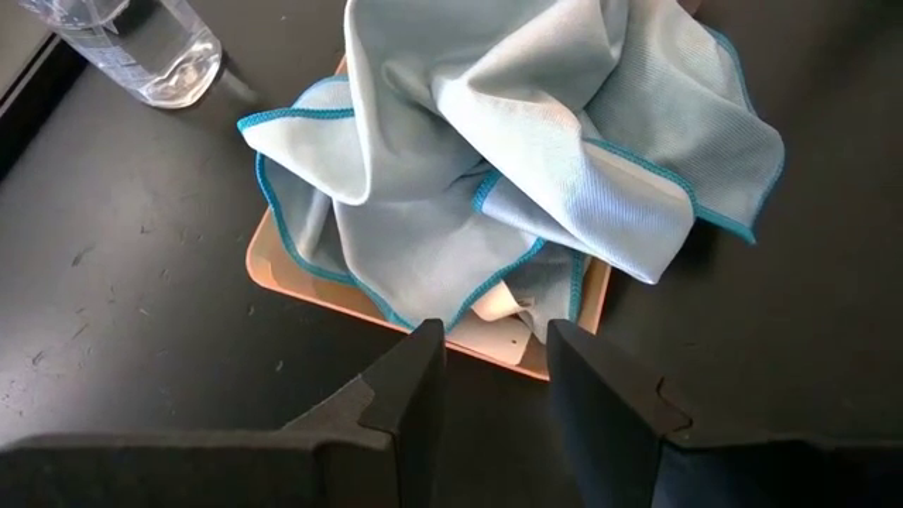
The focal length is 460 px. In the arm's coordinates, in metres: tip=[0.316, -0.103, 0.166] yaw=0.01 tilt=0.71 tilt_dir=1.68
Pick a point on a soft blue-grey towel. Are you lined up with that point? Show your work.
Soft blue-grey towel: at (531, 134)
Where the gripper would land, going straight down: (498, 392)
Gap right in the image ~ 0.015 m
Gap up in the image ~ 0.086 m
Image right, in the arm's axes = (cos(yaw), sin(yaw)) = (cos(0.01), sin(0.01)) = (1.000, 0.010)
Image up, in the arm's axes = (-sin(yaw), cos(yaw)) = (-0.010, 1.000)
Move = gap right * image right + gap up * image up = 0.015 * (1.000, 0.010) + 0.086 * (-0.010, 1.000) = (0.014, 0.086) m
Target = tip + move = (0.316, -0.103) + (0.014, 0.086) = (0.330, -0.017) m
Distance to move = sqrt(0.014**2 + 0.086**2) = 0.087 m
Lined up (within 0.02 m)? 0.087 >= 0.02, so no
